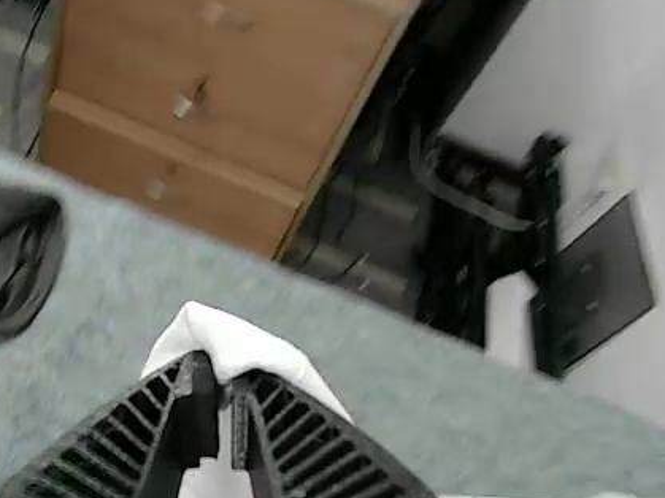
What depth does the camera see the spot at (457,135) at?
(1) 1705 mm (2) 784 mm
(1)
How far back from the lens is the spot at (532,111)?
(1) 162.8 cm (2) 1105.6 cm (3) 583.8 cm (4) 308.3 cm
(1)
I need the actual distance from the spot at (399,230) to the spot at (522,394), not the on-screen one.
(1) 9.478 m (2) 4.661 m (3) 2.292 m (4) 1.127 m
(4)
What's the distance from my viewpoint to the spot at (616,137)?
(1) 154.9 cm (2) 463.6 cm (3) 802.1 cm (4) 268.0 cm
(1)
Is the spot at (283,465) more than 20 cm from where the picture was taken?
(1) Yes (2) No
(2)
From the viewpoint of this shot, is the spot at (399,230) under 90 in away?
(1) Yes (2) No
(1)
